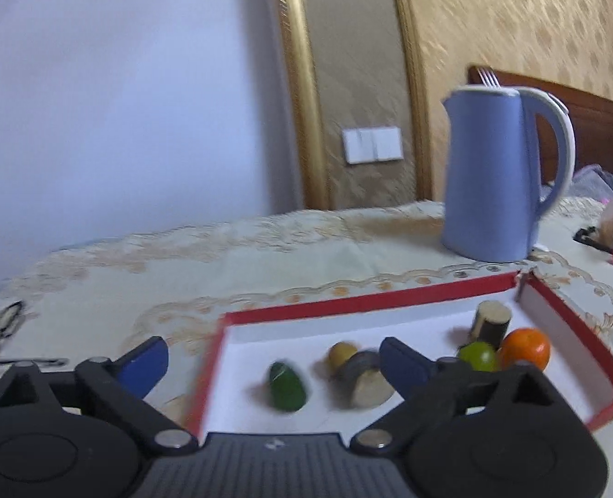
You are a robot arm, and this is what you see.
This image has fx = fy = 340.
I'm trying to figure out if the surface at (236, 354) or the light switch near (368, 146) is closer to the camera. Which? the surface at (236, 354)
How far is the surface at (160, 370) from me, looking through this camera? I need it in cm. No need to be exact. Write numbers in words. twelve centimetres
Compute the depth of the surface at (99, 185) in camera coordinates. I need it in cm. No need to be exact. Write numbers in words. eighty-three centimetres
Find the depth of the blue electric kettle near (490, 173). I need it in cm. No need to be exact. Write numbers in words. thirty-nine centimetres
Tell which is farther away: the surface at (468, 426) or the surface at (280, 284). the surface at (280, 284)
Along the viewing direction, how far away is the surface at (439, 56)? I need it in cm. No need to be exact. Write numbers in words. ninety-two centimetres
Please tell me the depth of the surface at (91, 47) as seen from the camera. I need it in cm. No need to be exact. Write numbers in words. sixty-nine centimetres
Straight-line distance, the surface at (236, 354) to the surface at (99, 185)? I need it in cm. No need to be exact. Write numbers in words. seventy-nine centimetres
